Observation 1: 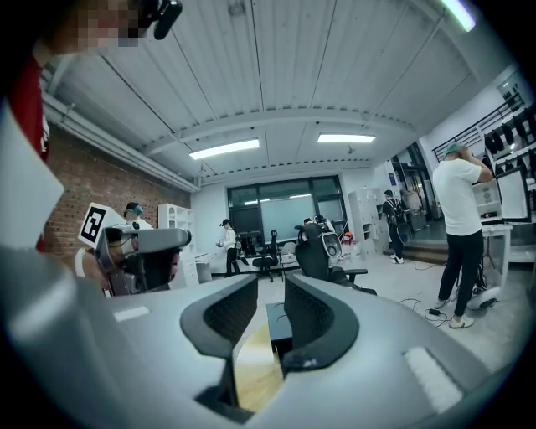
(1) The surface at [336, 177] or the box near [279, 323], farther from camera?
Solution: surface at [336, 177]
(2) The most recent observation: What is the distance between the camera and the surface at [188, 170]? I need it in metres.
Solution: 2.86
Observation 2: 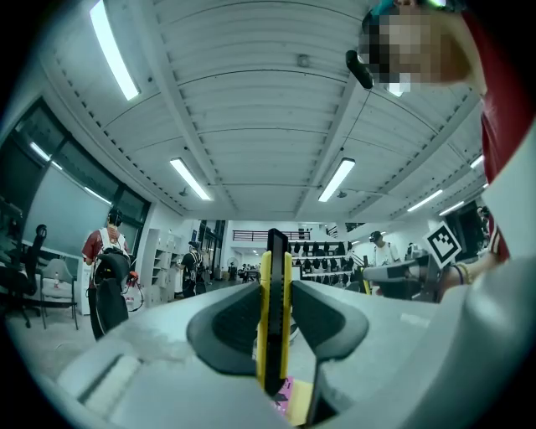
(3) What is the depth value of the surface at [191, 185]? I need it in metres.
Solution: 1.98
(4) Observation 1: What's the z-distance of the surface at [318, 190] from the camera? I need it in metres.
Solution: 3.69
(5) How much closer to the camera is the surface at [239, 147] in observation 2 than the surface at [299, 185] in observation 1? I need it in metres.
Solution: 2.02
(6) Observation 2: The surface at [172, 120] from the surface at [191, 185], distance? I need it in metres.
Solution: 1.10
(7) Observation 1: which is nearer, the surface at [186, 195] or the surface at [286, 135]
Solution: surface at [286, 135]
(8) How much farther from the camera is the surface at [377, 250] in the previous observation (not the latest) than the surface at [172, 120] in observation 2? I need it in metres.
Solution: 1.41
